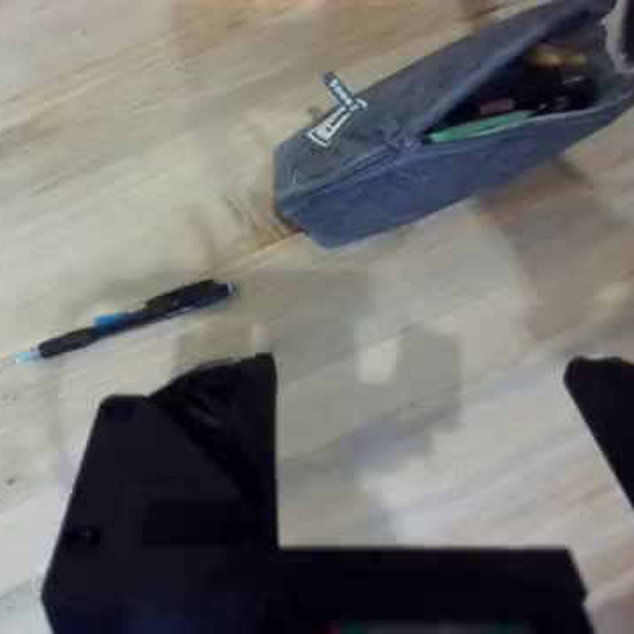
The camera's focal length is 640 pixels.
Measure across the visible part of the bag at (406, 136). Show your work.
Physical span ~ 23.2 cm
Endpoints: (276, 180), (615, 67)
Apparent span = sqrt((615 - 276)**2 + (180 - 67)**2) = 357 px
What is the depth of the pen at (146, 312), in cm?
41.8
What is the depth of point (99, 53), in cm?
42.5
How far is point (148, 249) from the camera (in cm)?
42.7
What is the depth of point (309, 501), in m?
0.434
